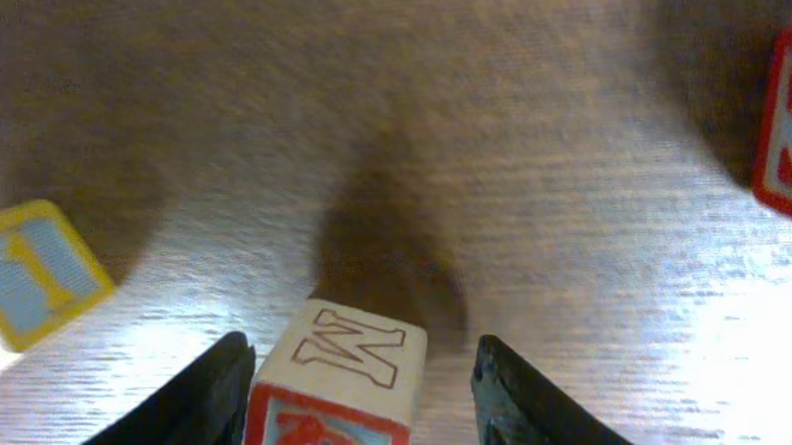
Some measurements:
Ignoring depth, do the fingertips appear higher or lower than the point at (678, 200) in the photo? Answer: Lower.
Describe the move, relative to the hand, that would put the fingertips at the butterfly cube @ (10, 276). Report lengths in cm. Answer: Left by 7.8cm, then up by 1.1cm, then forward by 1.2cm.
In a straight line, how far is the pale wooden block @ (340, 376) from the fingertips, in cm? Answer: 1.2cm.
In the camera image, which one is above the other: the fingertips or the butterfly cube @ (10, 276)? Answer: The butterfly cube @ (10, 276).
